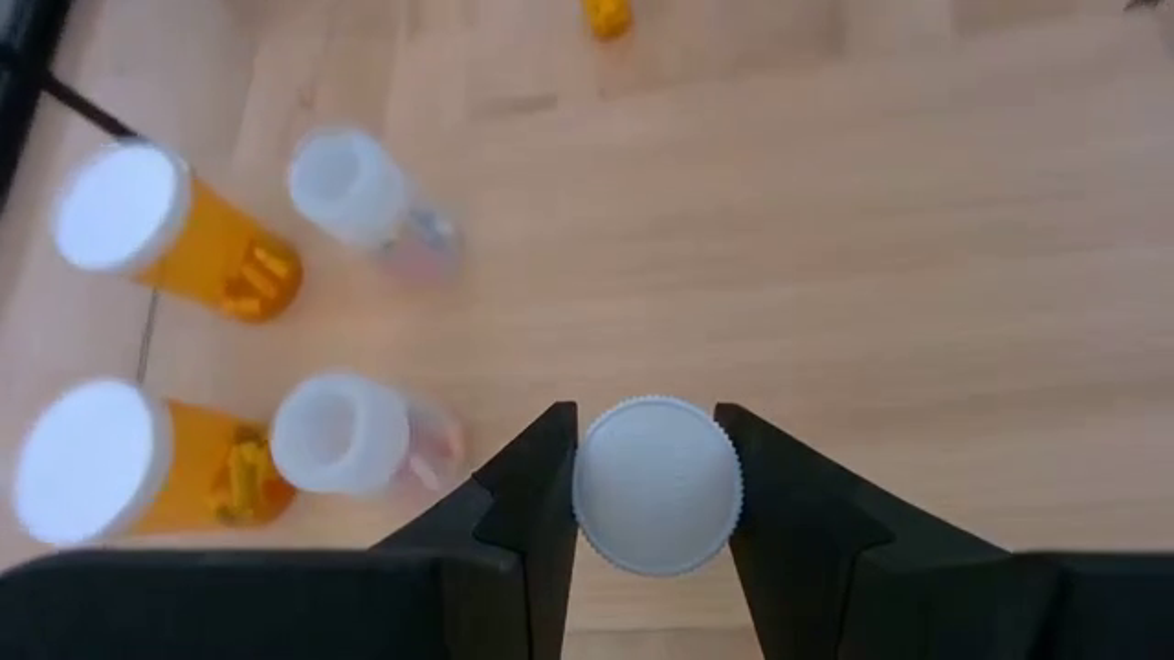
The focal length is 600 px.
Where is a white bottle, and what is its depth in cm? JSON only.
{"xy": [353, 191], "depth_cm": 17.6}
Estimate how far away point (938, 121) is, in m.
0.207
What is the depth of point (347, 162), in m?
0.178
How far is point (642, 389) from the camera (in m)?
0.200
